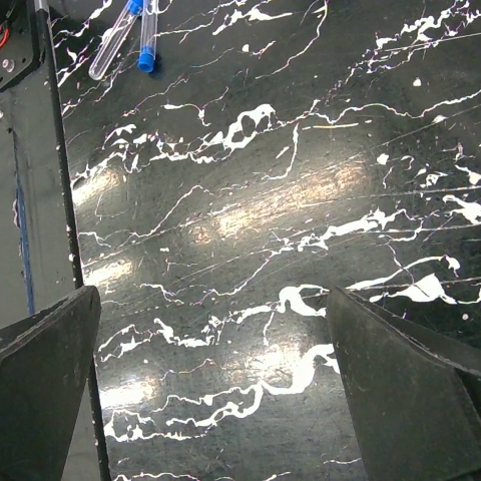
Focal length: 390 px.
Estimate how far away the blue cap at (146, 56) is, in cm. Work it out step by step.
True span ≈ 2.1 cm
Opposite edges: (145, 71), (147, 46)
Span in pixels = √((147 − 145)² + (71 − 46)²) = 25 px
Depth = focal length × true span / span in pixels = 390 × 2.1 / 25 = 32.8 cm
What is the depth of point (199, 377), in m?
0.276
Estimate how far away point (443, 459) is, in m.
0.074
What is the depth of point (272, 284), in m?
0.259
